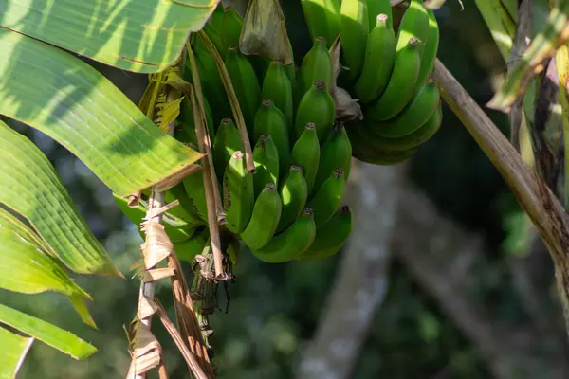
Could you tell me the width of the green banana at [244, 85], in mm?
That'd be about 36 mm.
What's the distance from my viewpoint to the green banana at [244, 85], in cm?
Looks like 143.9 cm.
